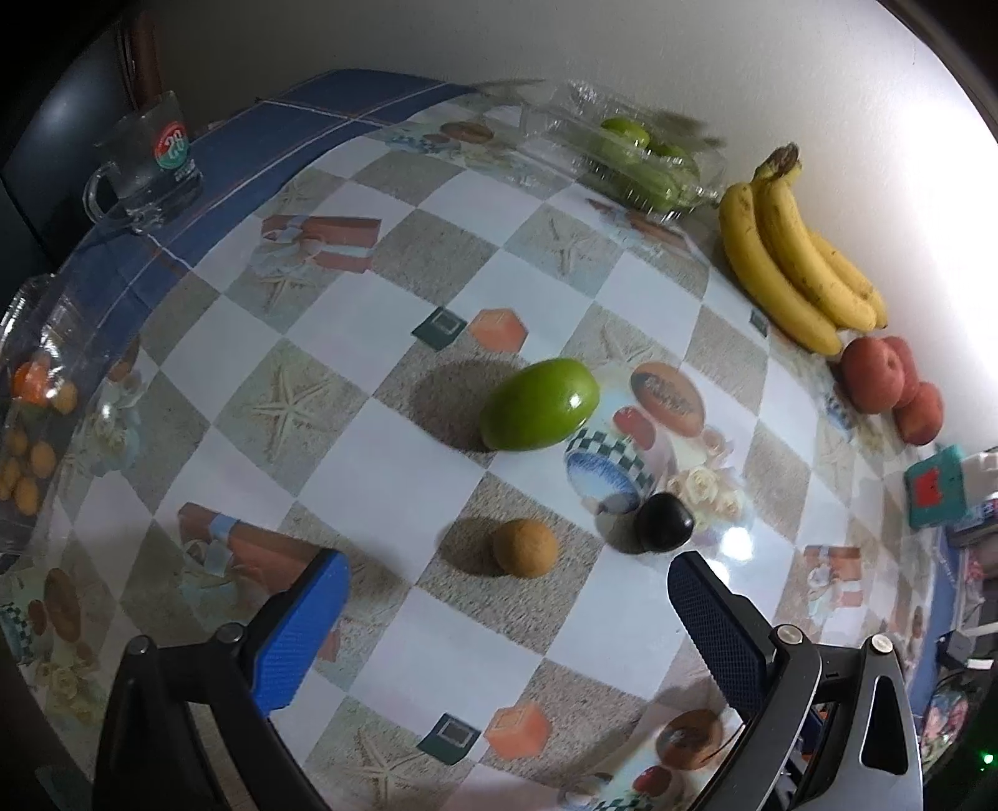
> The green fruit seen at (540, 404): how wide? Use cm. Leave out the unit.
3.6
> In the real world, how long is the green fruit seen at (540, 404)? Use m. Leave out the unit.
0.057
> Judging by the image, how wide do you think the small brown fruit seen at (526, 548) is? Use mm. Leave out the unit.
28
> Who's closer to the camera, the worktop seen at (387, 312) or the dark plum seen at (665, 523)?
dark plum
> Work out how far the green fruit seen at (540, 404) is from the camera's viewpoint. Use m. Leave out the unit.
0.158
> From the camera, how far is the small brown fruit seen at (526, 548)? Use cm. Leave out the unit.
14.8
